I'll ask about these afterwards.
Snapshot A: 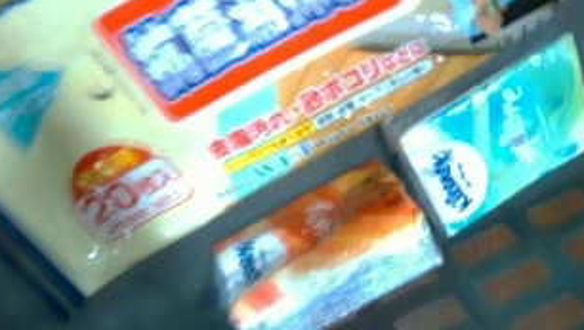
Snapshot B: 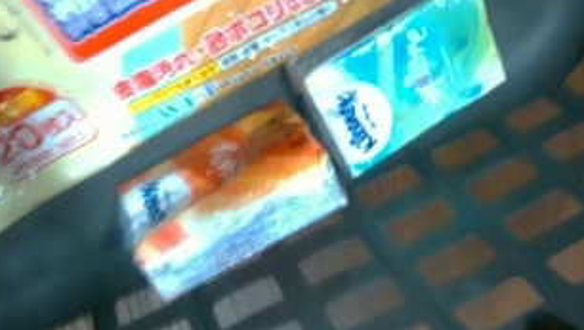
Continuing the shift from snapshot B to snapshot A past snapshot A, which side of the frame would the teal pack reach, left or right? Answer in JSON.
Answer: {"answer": "right"}
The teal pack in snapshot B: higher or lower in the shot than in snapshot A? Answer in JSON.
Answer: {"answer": "higher"}
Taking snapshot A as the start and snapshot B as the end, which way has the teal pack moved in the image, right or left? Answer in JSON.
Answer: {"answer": "left"}
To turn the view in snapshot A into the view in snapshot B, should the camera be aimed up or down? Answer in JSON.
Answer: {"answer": "down"}
